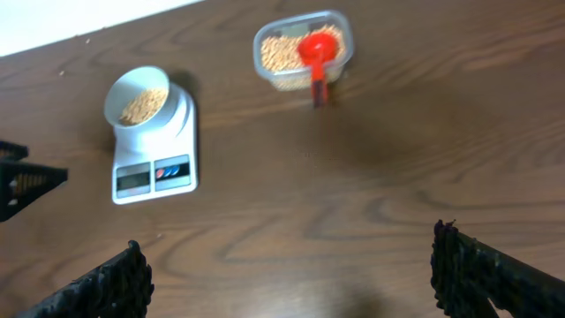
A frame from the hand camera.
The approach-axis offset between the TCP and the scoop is 43.9 centimeters.
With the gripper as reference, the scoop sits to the right.
